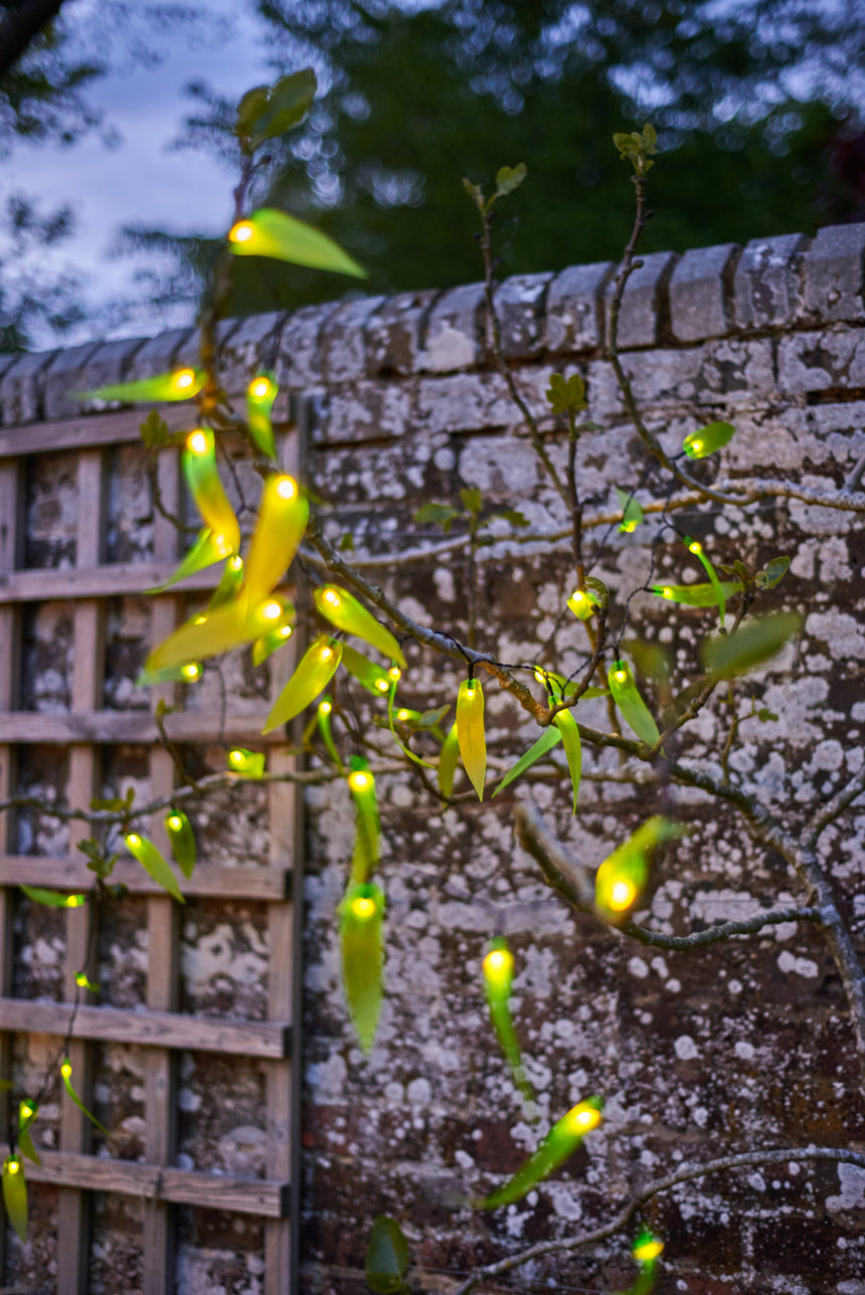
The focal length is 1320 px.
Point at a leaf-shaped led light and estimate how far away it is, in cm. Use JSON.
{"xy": [363, 956], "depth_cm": 77.6}
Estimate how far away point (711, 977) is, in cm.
110.5
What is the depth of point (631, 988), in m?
1.13
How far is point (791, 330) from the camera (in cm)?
111.3
